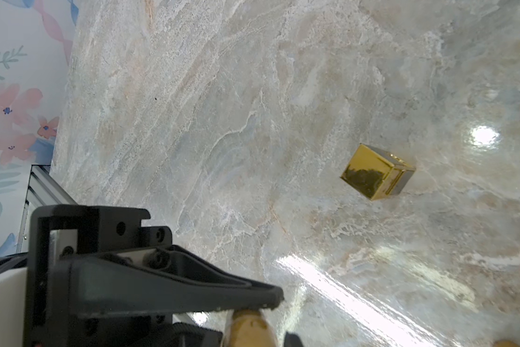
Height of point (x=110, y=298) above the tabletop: 0.190 metres
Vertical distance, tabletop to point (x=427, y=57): 0.000 metres
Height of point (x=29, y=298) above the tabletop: 0.203 metres
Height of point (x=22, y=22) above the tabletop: 0.053 metres
